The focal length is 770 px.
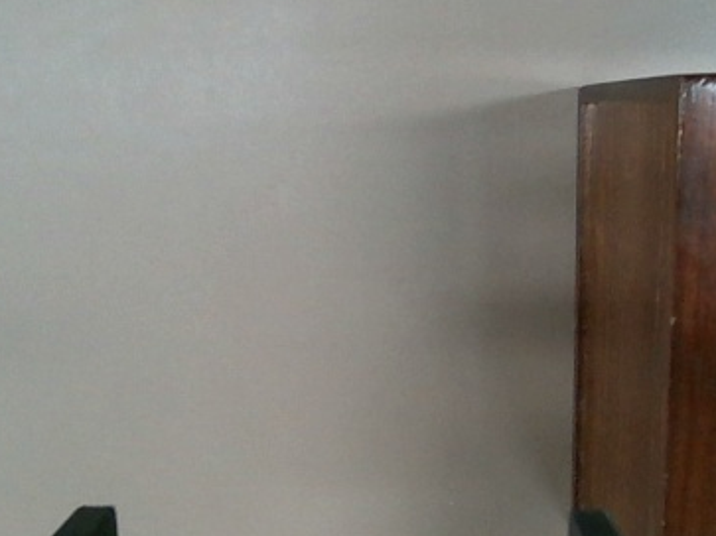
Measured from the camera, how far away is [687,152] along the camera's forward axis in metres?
0.338

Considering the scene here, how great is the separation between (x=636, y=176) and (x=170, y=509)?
1.456ft

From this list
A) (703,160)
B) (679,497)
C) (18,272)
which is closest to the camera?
(703,160)

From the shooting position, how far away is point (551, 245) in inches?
22.13

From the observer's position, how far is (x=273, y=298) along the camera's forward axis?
583 mm

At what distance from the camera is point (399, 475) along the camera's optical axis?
0.605 metres

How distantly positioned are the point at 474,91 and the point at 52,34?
1.002 ft

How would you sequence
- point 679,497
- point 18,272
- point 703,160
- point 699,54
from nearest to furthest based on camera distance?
point 703,160 → point 679,497 → point 699,54 → point 18,272

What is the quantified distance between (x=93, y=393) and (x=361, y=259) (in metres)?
0.236

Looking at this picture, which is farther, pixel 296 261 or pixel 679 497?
pixel 296 261

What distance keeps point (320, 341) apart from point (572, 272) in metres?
0.197

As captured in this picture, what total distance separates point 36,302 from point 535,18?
16.81 inches

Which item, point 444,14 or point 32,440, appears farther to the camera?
point 32,440

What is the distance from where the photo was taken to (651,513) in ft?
1.282

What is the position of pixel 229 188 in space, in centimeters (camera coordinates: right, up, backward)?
(-9.4, 5.9, -56.8)

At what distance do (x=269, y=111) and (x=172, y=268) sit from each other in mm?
139

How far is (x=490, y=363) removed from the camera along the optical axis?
0.583m

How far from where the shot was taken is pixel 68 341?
0.599 metres

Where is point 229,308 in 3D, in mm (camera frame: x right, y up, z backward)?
(-97, -30, -586)

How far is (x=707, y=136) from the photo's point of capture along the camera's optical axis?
1.103 ft

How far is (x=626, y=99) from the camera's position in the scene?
421 millimetres

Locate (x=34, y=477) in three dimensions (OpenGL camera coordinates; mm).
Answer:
(-259, -168, -624)

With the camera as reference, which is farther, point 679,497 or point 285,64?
point 285,64
